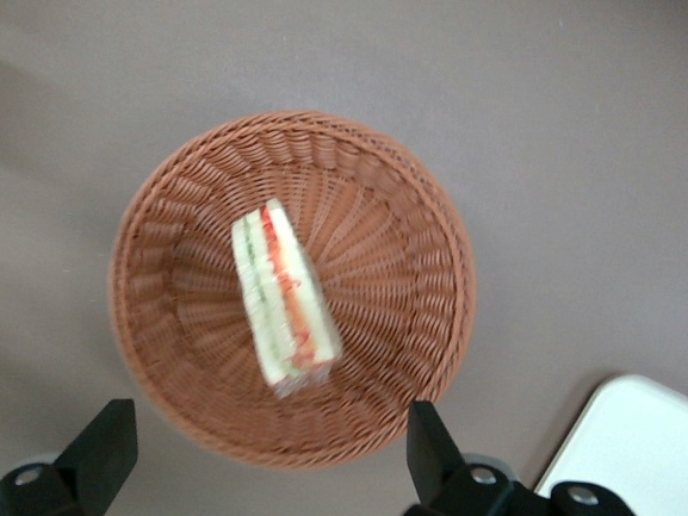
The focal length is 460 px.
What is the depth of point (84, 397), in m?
0.442
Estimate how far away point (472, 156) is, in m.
0.405
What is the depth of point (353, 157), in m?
0.367
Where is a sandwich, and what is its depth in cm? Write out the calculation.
Position in the image: (280, 297)
Opposite edges: (246, 311), (316, 282)
Apparent size = sqrt((316 - 246)^2 + (311 - 282)^2) = 76 px
Real size ≈ 5.4 cm
Depth = focal length * real size / apparent size = 460 * 5.4 / 76 = 32.7 cm
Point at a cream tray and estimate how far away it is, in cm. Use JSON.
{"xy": [636, 443], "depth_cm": 44.0}
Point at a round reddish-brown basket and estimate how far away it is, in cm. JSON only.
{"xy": [169, 278], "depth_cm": 40.8}
